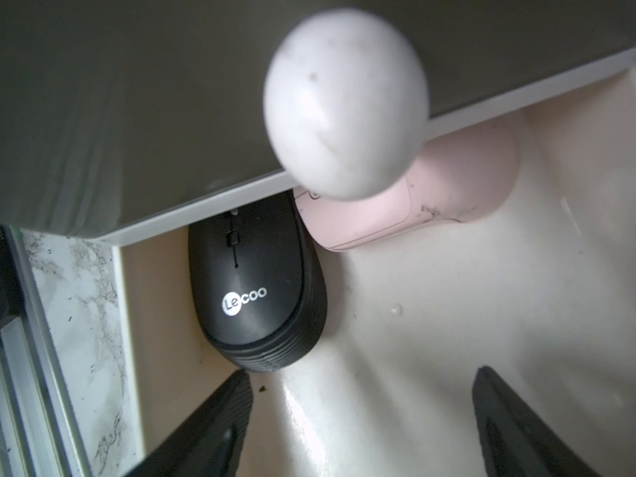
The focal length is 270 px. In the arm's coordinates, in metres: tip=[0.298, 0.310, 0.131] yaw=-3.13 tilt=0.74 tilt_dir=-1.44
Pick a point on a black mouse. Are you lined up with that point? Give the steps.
Black mouse: at (252, 285)
Where the gripper would land if lowered vertically: (374, 350)
Error right in the picture ≈ -0.056 m
Error up in the picture ≈ 0.037 m
Picture right, in the arm's axes = (cos(yaw), sin(yaw)) = (cos(-3.13), sin(-3.13)) = (-1.000, -0.012)
Picture up, in the arm's axes = (-sin(yaw), cos(yaw)) = (0.012, -1.000)
Move = error right · picture right + error up · picture up = -0.056 · (-1.000, -0.012) + 0.037 · (0.012, -1.000) = (0.056, -0.036) m
Goal = tip + move = (0.298, 0.310) + (0.056, -0.036) = (0.354, 0.274) m
Distance to move = √(0.056² + (-0.036)²) = 0.067 m
Lined up (within 0.02 m)? 0.067 ≥ 0.02, so no
